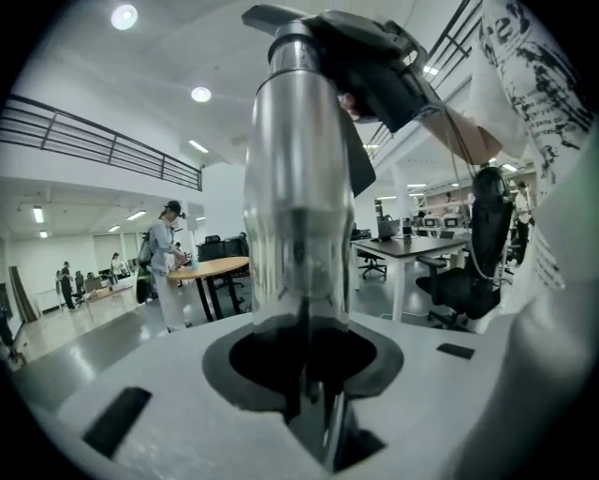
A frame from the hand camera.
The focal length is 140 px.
Q1. Say the depth of the surface at <241, 194>. Measure in feet.
A1. Roughly 13.3 ft from the viewpoint.

Q2. Does the surface at <175, 310> lie farther from the camera than the surface at <189, 227>?
A2. No.

Q3. Would you say the surface at <232, 179> lies more than 8 ft from where the camera is?
A3. Yes.

Q4. Is the surface at <241, 203> more than 7 ft from where the picture was taken?
A4. Yes.

